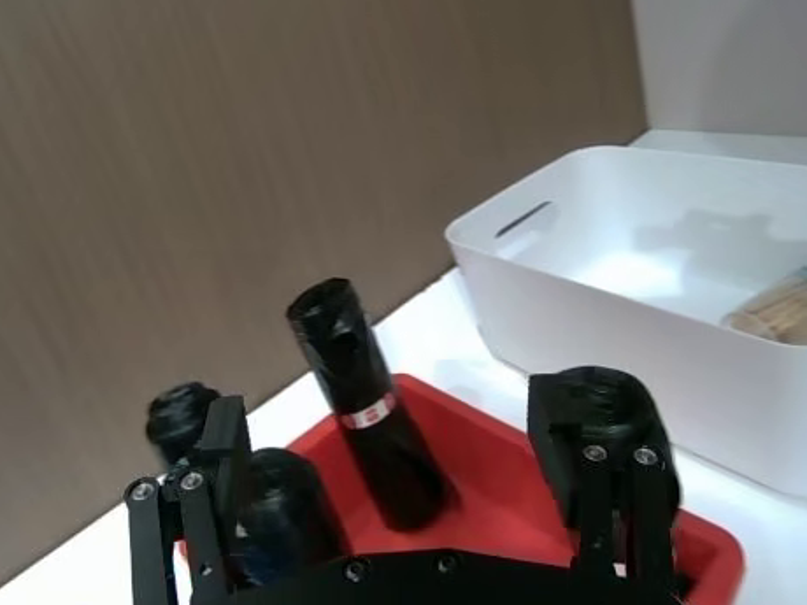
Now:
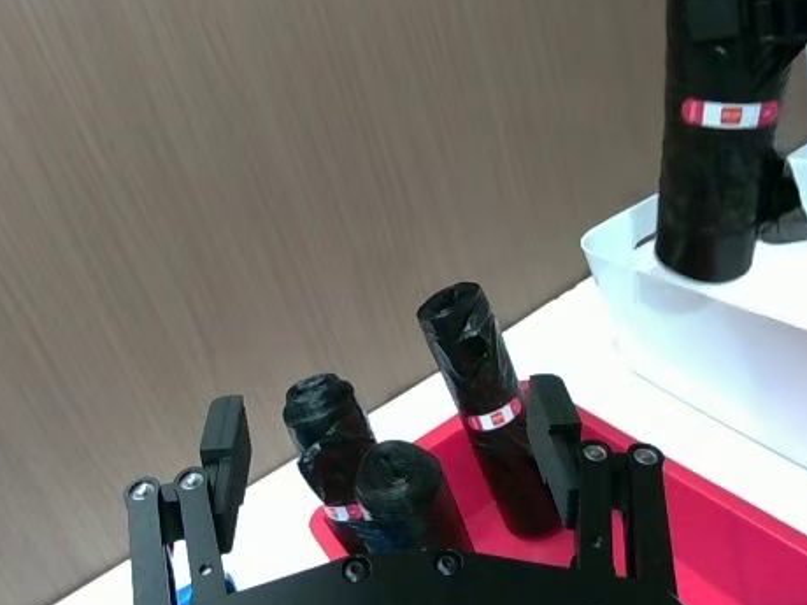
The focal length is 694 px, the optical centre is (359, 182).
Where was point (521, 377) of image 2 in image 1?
[395, 371]
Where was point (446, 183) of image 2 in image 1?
[311, 178]
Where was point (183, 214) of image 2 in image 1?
[25, 219]
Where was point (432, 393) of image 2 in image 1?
[303, 395]
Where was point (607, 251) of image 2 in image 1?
[472, 241]
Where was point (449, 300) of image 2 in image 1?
[319, 298]
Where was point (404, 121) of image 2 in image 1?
[267, 116]
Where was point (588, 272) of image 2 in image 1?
[453, 263]
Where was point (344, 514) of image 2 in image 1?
hidden
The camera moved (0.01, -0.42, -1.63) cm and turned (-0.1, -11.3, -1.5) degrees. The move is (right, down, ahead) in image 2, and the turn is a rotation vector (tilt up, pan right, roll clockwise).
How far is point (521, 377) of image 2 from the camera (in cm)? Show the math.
Match in image 1: (395, 371)
Lens distortion: small
Without the rotation = (395, 371) rotated by (0.1, 11.3, 1.5) degrees = (530, 378)
Shift in x = 530 - 521 = 9 px, too small to triangulate
Depth by eye ~ 60.4 cm
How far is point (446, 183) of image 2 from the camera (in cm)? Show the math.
Match in image 1: (311, 178)
Lens distortion: small
Without the rotation = (311, 178) rotated by (0.1, 11.3, 1.5) degrees = (449, 177)
Shift in y = 177 - 183 = -6 px, too small to triangulate
Depth by eye ~ 62.4 cm
